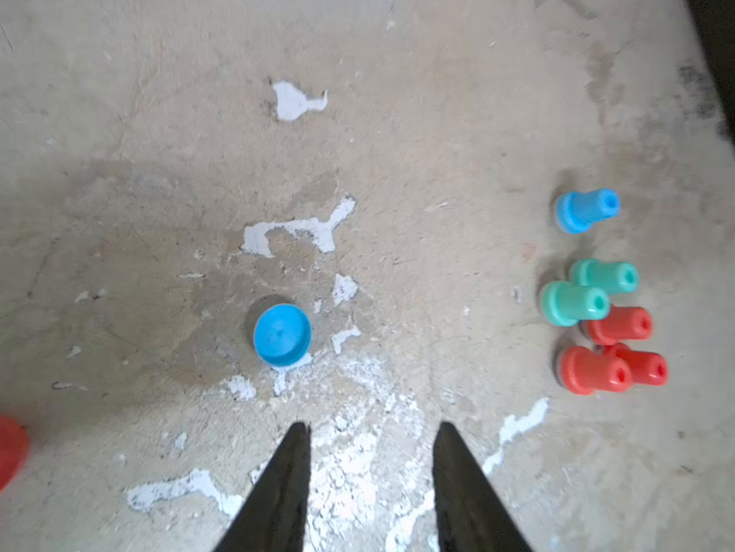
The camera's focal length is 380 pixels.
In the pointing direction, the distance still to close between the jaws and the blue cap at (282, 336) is 7.6 cm.
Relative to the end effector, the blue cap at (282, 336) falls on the left.
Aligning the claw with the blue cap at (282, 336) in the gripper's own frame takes 4.3 cm left and 3.4 cm down.
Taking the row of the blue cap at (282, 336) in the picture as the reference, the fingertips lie below it.
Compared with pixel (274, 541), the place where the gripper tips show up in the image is higher.
